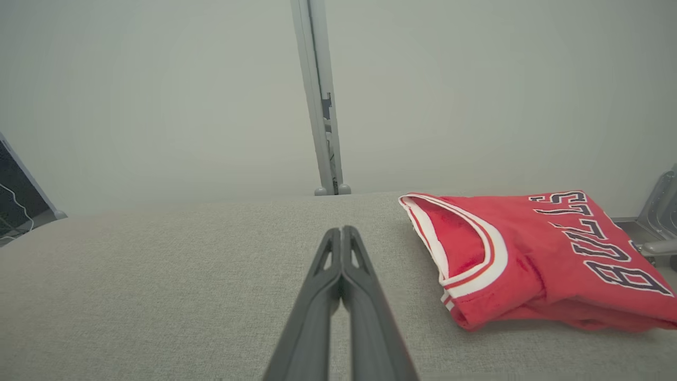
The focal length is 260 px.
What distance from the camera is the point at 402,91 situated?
637mm

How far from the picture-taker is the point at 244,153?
73.9 cm

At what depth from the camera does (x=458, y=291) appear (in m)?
0.20

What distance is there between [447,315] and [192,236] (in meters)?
0.37

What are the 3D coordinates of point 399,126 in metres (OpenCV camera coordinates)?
(0.160, -0.224, 0.679)

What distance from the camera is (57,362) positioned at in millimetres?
242

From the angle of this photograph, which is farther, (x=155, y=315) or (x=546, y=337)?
(x=155, y=315)

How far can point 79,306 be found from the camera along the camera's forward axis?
0.30 m

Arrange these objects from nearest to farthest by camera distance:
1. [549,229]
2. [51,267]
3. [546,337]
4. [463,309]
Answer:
[463,309] < [546,337] < [549,229] < [51,267]

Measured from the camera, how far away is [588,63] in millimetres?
568

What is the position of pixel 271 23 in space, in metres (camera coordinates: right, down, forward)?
(-0.152, -0.425, 0.579)

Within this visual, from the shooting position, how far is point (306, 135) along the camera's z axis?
703 mm

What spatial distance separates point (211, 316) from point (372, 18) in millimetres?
647

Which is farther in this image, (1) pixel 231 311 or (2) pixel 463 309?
(1) pixel 231 311

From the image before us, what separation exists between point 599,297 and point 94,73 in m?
1.04

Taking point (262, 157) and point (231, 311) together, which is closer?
point (231, 311)

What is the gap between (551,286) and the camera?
197 millimetres

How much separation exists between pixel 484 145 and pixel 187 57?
2.574ft

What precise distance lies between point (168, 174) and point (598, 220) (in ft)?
3.14

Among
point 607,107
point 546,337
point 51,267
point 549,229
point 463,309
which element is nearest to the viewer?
point 463,309

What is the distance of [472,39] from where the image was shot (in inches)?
22.40

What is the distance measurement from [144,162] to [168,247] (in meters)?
0.54

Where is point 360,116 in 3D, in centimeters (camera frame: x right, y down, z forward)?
(5.7, -24.8, 67.5)
